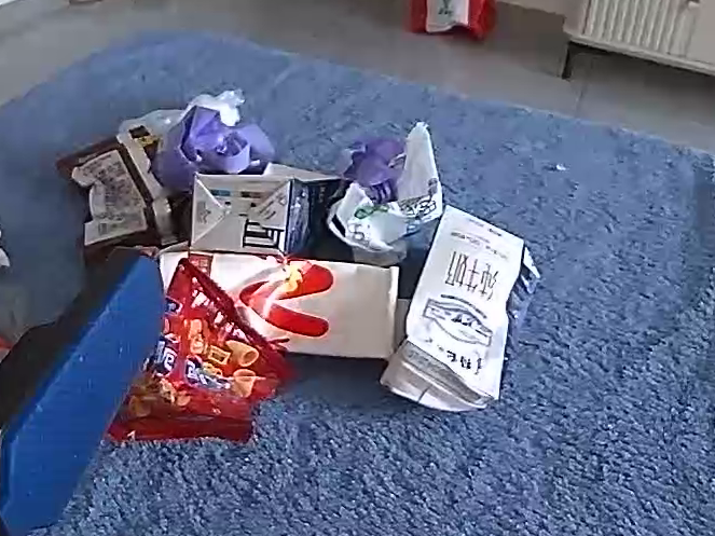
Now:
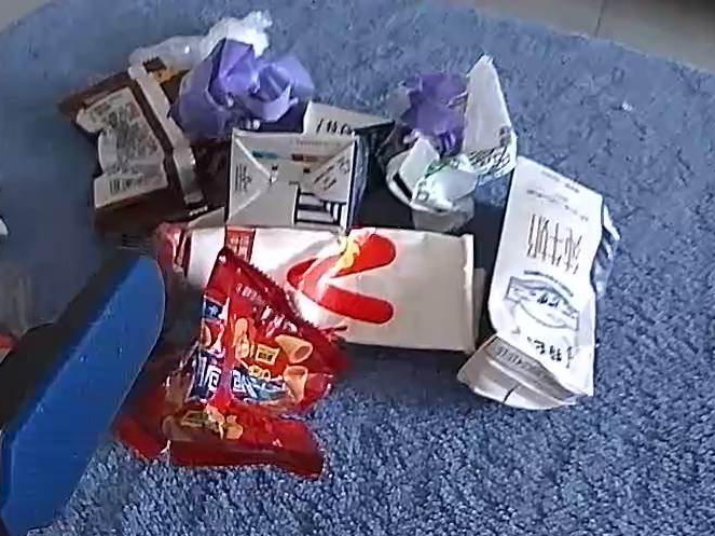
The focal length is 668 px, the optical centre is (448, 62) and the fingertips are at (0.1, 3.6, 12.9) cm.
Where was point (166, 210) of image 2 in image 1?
[145, 249]
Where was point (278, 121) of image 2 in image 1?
[238, 174]
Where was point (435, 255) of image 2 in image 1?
[366, 282]
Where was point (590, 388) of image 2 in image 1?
[496, 393]
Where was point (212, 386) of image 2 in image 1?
[168, 365]
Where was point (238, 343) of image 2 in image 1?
[193, 339]
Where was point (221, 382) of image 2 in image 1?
[176, 364]
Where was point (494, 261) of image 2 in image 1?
[416, 287]
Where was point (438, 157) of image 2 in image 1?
[371, 203]
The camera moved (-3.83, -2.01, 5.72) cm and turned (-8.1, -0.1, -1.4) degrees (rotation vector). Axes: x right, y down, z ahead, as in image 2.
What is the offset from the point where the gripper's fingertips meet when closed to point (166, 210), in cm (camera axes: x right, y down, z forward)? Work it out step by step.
Match in image 1: (145, 249)
Lens distortion: too large to triangulate
Depth by eye: about 30.9 cm
Right of the camera: about -14.2 cm
Down from the camera: about 7.5 cm
From the fingertips = (right, down, depth) - fingertips = (-14.2, 7.5, 30.9) - (0.1, 3.6, 12.9) = (-14.3, 3.9, 18.0) cm
Between the fingers? no
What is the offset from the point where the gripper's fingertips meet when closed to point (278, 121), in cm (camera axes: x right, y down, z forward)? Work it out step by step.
Match in image 1: (238, 174)
Lens distortion: too large to triangulate
Depth by eye: about 32.9 cm
Right of the camera: about -8.6 cm
Down from the camera: about 3.0 cm
From the fingertips = (right, down, depth) - fingertips = (-8.6, 3.0, 32.9) - (0.1, 3.6, 12.9) = (-8.7, -0.6, 20.0) cm
Between the fingers? no
